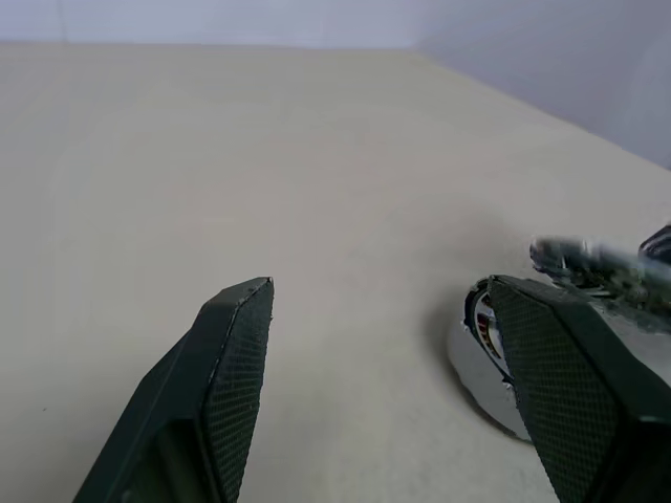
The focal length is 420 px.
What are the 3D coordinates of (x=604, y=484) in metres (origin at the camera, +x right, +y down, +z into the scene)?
(0.041, 0.035, 0.062)

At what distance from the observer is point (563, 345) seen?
70mm

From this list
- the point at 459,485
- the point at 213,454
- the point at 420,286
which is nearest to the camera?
the point at 213,454

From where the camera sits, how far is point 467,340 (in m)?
0.181

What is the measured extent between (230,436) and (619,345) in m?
0.066

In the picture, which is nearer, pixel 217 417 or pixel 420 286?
pixel 217 417

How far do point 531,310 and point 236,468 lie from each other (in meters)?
0.063

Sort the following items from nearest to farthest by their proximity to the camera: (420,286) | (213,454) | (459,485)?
(213,454), (459,485), (420,286)

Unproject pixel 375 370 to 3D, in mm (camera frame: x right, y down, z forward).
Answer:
(18, 52, 183)

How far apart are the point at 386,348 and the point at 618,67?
1.001 meters

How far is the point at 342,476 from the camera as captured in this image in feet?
0.475

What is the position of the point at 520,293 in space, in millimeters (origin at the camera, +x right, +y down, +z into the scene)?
(39, 9, 87)

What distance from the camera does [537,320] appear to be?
79mm

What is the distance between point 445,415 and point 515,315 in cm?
9.8

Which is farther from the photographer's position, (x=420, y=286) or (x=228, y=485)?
(x=420, y=286)

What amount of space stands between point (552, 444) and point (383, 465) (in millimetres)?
91

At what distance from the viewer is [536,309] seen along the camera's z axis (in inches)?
3.13

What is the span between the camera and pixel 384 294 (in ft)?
0.729

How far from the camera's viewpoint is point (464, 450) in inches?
6.34

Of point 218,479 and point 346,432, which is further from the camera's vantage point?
point 346,432

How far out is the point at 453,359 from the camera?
0.625 feet

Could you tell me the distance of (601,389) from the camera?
0.061 metres

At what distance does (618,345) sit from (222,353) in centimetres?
6.5
